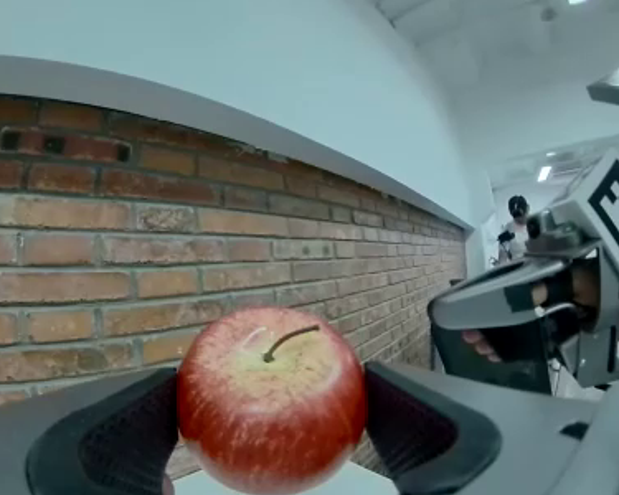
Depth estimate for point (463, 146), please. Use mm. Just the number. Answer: 2538
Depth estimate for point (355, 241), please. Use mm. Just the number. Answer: 841
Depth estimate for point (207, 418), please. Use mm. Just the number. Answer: 59
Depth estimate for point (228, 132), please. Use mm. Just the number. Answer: 438
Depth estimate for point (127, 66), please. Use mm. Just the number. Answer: 230
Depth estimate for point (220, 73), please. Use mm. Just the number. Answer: 335
